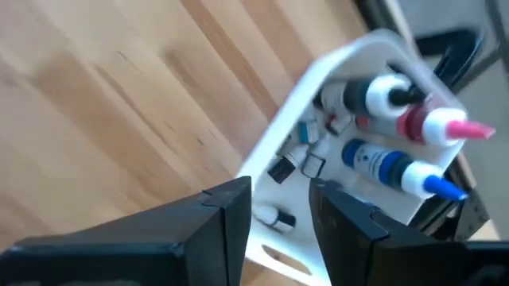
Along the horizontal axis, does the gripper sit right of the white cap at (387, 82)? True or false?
false
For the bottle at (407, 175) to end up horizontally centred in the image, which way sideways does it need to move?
left
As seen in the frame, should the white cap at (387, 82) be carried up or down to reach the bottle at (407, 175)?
down
